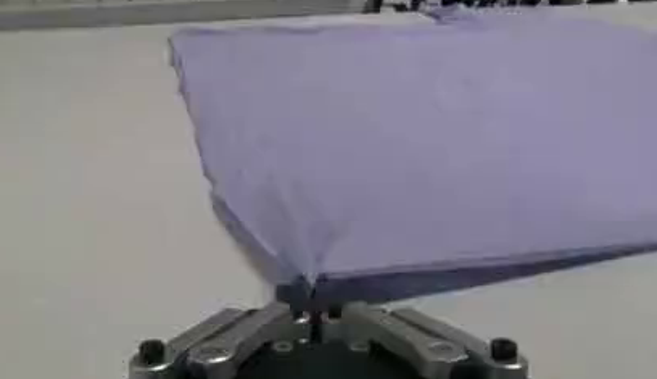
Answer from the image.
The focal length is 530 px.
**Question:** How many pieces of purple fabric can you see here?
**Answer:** There is one piece of purple fabric.

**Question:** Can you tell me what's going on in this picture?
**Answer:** A robot gripper with metal linkages is at the edge of a light purple piece of fabric. The fabric lies on a plain, pale surface, and some indistinct dark items show along the top of the view.

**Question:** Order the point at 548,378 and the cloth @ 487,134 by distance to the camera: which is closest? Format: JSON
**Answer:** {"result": "point at 548,378"}

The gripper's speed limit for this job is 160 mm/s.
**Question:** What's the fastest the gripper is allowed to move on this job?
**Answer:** The gripper may move at up to 160 mm/s.

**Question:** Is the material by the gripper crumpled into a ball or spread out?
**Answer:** It is spread out mostly flat, with a small pinch of creases near the gripper.

